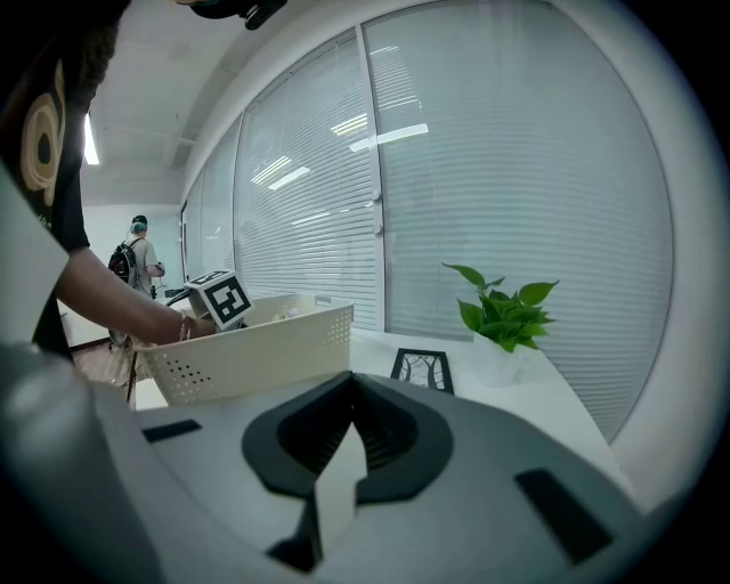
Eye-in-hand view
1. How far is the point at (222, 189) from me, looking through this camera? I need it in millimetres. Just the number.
1075
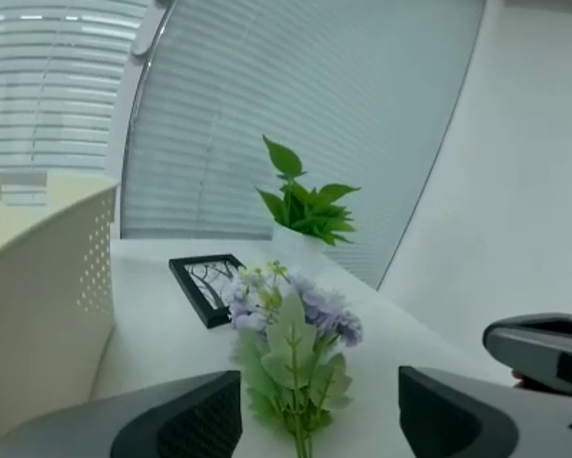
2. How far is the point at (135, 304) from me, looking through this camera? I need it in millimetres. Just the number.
232
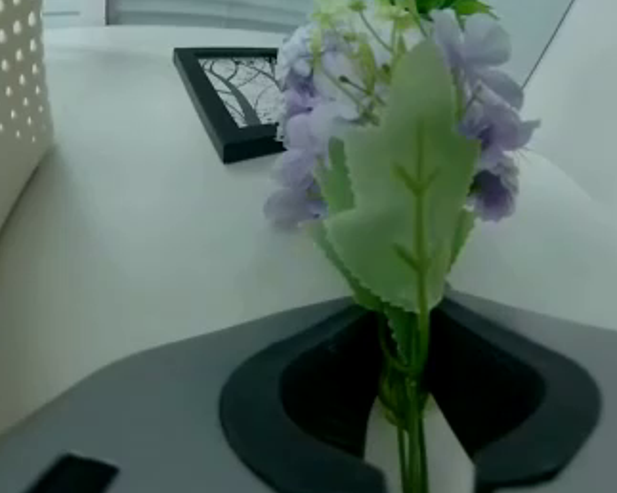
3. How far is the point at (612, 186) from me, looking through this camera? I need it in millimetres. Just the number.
543
